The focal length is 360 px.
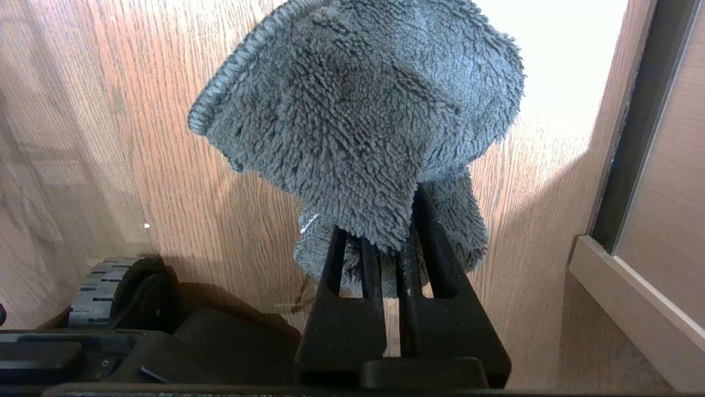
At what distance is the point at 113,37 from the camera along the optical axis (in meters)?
0.419

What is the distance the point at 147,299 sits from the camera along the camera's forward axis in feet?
1.630

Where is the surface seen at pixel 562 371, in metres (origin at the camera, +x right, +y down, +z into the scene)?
(0.306, 0.246, 0.518)

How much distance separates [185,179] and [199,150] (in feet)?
0.167

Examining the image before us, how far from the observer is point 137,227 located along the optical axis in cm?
53.4

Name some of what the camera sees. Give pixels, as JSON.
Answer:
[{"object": "cloth", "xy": [358, 121]}]

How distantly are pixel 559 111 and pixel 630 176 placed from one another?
9.8 centimetres

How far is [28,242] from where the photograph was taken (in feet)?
1.813

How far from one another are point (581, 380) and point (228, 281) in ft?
1.830

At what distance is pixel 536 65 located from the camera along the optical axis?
353mm

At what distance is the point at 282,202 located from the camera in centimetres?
51.2

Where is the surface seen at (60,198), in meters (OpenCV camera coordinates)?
(-0.430, -0.009, 0.516)

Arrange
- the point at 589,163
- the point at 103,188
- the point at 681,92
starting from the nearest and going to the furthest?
the point at 681,92 < the point at 589,163 < the point at 103,188

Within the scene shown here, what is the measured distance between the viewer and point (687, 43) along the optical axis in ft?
0.990

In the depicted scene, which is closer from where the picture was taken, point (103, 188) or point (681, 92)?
point (681, 92)

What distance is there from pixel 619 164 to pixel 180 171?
53.8 cm

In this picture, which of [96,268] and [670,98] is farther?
[96,268]

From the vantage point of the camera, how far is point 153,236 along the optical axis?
0.540 metres
